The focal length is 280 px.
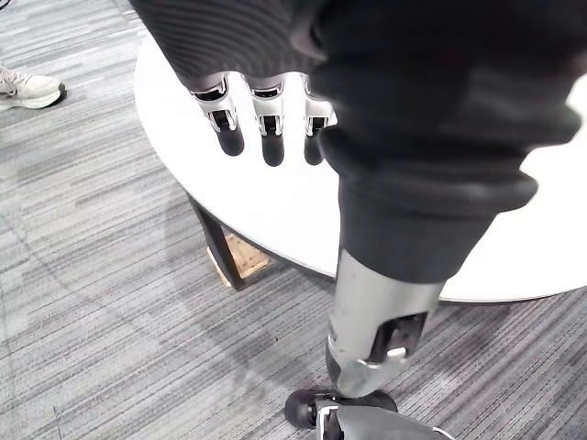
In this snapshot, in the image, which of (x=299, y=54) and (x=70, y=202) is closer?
(x=299, y=54)

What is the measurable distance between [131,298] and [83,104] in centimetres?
79.4

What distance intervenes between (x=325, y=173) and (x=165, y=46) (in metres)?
0.253

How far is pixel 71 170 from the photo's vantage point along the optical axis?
83.6 cm

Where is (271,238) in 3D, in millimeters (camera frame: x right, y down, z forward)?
(-29, 10, 267)

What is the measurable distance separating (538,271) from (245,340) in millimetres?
515

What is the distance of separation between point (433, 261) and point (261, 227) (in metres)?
0.214

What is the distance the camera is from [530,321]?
0.621 meters

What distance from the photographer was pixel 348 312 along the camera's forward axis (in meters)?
0.093

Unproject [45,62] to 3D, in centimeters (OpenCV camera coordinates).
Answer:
(-105.6, -68.4, 113.0)

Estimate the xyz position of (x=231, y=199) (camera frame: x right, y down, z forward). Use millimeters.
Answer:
(-75, -31, 298)

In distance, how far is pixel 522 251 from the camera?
0.271m

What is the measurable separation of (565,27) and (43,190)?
1.094 meters

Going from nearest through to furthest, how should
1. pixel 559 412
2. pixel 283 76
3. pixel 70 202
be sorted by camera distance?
pixel 283 76 < pixel 559 412 < pixel 70 202

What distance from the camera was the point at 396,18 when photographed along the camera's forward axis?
47mm

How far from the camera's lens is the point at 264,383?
553 mm

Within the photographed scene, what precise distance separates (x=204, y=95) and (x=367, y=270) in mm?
99

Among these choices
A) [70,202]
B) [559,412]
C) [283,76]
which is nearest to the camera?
[283,76]

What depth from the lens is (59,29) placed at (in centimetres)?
127.2

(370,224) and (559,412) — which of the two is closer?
(370,224)

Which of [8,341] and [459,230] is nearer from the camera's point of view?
[459,230]

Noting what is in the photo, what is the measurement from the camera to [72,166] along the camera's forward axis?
84.5 centimetres

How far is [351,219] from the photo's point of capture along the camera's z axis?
0.076m
